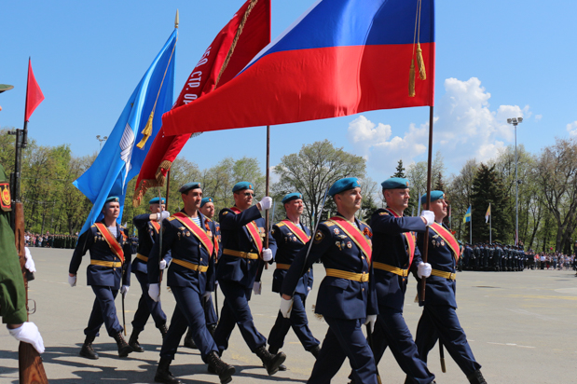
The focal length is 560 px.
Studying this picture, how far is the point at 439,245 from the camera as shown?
5.38 metres

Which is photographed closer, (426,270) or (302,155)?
(426,270)

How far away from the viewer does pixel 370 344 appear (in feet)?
16.3

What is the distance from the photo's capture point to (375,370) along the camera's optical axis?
4.29m

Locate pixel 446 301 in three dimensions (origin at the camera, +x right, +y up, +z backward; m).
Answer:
(1.42, -0.99, -5.08)

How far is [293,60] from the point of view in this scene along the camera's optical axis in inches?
214

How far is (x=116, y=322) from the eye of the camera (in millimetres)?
6964

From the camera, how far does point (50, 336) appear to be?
7.89 metres

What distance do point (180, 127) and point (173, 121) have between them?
10 cm

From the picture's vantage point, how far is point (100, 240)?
24.5ft

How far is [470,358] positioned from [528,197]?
207 feet

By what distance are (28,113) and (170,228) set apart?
282cm

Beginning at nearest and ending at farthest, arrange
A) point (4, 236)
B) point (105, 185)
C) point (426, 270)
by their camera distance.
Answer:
point (4, 236)
point (426, 270)
point (105, 185)

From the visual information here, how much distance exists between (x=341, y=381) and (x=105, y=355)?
310cm

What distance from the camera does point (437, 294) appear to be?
514 centimetres

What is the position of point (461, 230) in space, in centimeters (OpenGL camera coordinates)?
(2075, -462, -6729)

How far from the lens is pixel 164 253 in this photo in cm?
602

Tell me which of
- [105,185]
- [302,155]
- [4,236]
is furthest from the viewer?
[302,155]

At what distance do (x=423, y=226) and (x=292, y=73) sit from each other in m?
1.94

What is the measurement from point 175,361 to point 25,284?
4.12 metres

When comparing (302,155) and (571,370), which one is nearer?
(571,370)

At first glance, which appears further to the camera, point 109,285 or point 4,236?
point 109,285

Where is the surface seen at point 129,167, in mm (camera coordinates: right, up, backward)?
(-2408, 374, -8358)
